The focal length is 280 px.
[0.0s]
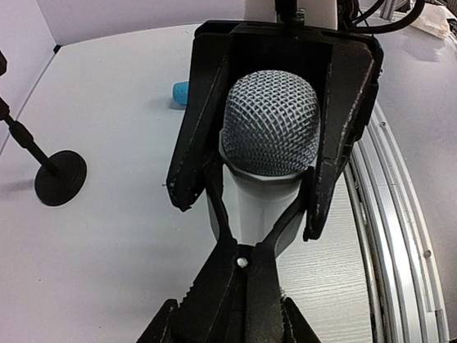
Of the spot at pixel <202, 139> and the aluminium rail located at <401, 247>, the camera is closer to the spot at pixel <202, 139>.
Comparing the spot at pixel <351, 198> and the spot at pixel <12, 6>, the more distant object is the spot at pixel <12, 6>.
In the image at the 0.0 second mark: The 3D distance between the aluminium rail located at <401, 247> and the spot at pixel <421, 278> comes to 5.6 cm.
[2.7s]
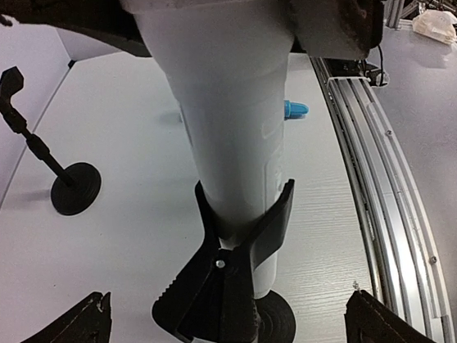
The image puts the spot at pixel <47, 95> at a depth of 69.0 cm.
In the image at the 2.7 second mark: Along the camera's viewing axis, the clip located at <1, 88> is 27.5 cm out.
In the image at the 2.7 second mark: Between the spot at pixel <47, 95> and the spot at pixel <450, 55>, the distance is 122.1 cm.
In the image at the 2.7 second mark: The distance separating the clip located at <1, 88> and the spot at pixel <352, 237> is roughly 53.4 cm.
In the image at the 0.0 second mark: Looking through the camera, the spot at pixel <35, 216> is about 40.5 cm away.
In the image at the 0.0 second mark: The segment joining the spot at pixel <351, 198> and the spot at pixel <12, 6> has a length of 90.8 cm.
